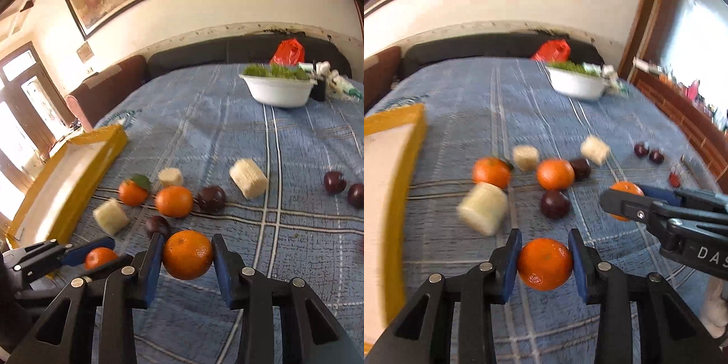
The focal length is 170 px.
1. Need the closer of the yellow-rimmed tray at (98, 168) and the cloth-covered table at (316, 261) to the camera. Reply in plain English.
That would be the cloth-covered table.
2. Need the closer of the spot at (52, 132) and the spot at (92, 252) to the camera. Reply in plain English.
That would be the spot at (92, 252).
3. Need the closer of the spot at (224, 312) and the spot at (153, 74) to the camera. Reply in plain English.
That would be the spot at (224, 312).
